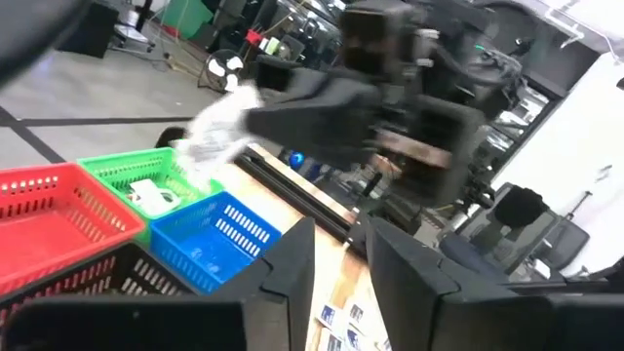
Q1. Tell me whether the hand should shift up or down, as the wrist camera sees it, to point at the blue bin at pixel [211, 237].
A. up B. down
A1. B

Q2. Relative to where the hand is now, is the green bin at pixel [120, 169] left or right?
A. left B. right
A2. A

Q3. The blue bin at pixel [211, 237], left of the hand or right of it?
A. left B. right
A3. A

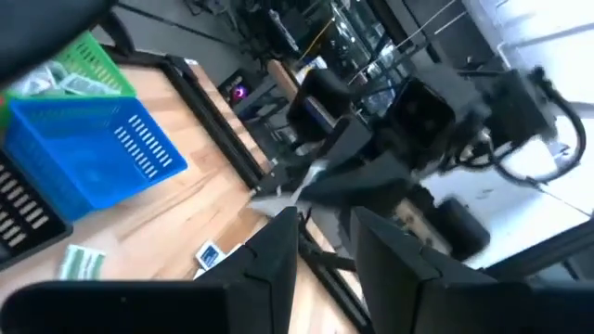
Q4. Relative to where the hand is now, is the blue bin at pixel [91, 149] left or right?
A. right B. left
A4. B

